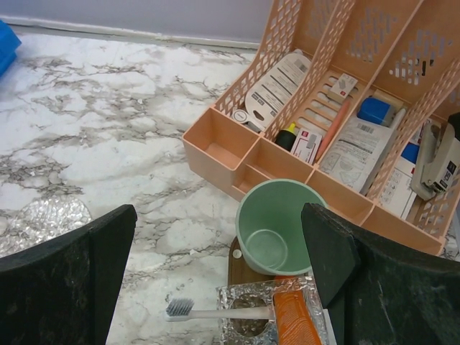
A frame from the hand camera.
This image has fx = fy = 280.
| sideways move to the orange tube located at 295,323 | 6.0 centimeters right |
